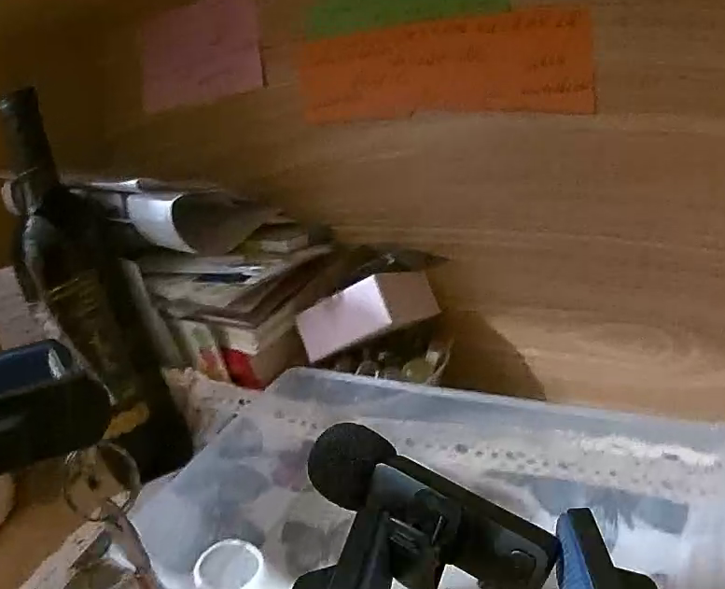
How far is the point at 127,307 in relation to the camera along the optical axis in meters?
0.376

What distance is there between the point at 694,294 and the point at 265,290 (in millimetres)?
274

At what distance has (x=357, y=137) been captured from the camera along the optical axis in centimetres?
39.9

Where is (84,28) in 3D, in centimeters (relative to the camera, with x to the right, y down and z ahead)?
(-26.1, -24.8, 44.3)

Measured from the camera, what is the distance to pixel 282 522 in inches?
12.83

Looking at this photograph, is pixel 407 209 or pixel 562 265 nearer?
pixel 562 265

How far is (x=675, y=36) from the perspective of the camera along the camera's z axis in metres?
0.262

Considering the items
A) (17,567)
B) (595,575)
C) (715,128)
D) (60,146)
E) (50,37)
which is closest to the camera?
(595,575)

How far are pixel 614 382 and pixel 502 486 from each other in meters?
0.121

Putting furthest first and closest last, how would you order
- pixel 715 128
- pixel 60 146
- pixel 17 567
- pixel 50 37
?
pixel 60 146 > pixel 50 37 > pixel 17 567 > pixel 715 128

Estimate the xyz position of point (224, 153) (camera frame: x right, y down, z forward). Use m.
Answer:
(-0.118, -0.120, 0.468)

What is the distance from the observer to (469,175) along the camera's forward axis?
367 millimetres

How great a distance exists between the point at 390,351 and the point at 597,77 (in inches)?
8.65

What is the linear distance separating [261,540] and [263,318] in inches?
5.60

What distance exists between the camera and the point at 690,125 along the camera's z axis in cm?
27.9

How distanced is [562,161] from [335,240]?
0.185 metres

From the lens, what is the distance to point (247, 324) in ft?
1.240

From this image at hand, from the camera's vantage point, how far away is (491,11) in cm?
31.3

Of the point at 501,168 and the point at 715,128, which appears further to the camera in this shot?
the point at 501,168

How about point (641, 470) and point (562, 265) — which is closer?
point (641, 470)

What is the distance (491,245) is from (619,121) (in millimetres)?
121

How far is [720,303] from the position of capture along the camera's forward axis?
1.005 ft

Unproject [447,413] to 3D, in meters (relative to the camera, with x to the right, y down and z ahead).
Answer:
(0.046, 0.065, 0.309)
